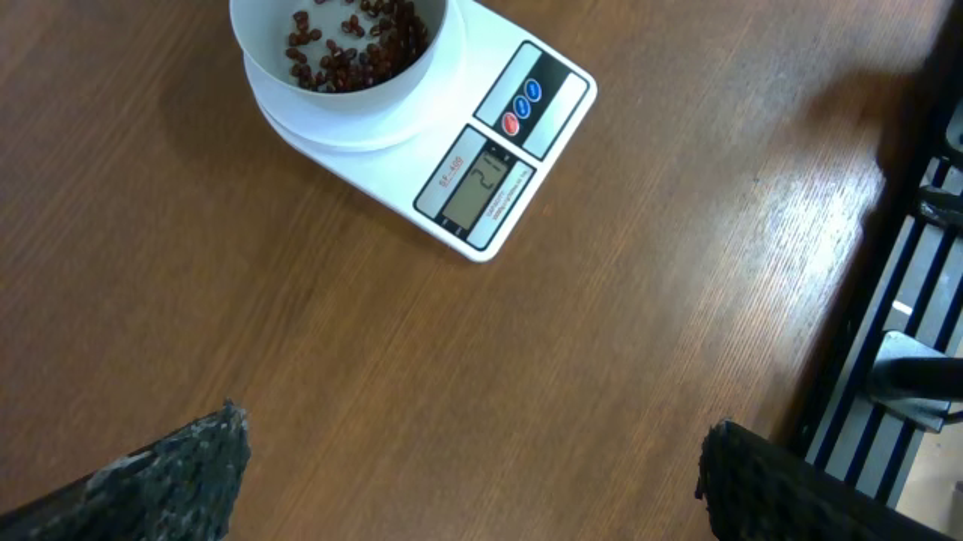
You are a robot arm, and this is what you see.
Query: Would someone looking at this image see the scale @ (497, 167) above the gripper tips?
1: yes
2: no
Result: 1: yes
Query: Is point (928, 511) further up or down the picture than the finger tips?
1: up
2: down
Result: 2: down
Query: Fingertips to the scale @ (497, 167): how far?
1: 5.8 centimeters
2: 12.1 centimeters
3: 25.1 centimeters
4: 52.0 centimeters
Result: 3: 25.1 centimeters
